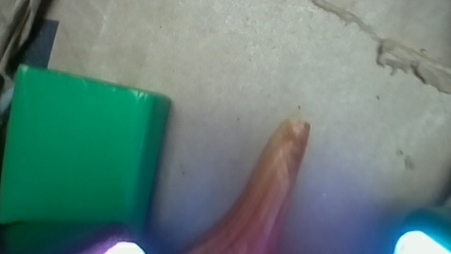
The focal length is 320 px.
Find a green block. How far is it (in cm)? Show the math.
Pixel: (85, 137)
Edges: (5, 143), (155, 171)
Span in the image = √((155 − 5)² + (171 − 143)²) = 153 px
True span ≈ 3.3 cm
Depth = focal length × true span / span in the image = 320 × 3.3 / 153 = 6.9 cm
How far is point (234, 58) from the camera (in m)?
0.07
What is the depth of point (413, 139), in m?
0.07
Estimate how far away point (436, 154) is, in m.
0.07
